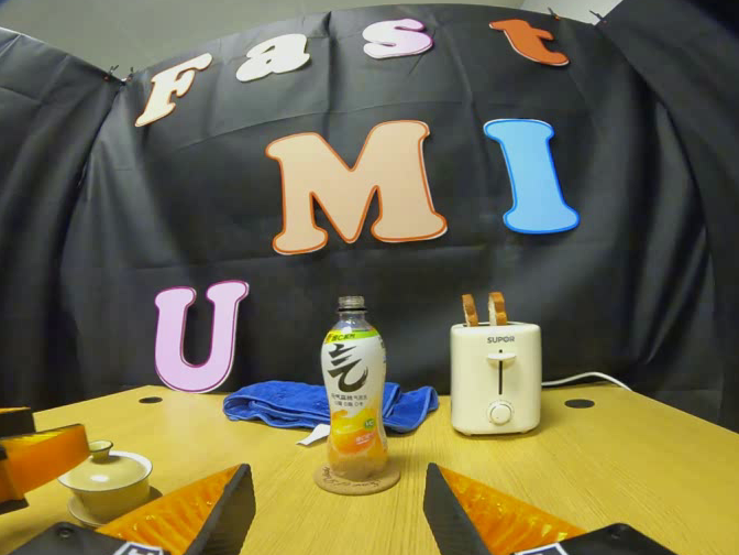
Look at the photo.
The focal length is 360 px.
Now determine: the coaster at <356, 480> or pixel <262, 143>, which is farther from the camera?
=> pixel <262, 143>
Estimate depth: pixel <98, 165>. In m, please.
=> roughly 0.869m
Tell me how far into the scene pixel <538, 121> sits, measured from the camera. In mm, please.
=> roughly 711mm
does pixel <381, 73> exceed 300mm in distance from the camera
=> yes
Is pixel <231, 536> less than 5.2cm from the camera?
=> no
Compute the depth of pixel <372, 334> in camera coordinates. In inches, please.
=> roughly 13.9in
